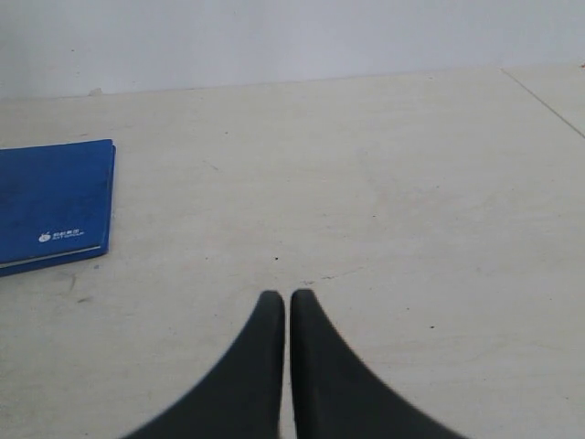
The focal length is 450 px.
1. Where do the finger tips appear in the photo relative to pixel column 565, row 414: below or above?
above
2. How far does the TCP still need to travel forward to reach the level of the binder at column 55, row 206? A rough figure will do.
29cm
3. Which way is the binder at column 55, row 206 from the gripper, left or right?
left
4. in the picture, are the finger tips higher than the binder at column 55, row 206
no
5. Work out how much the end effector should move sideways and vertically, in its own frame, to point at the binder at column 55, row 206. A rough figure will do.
left 21cm; down 8cm
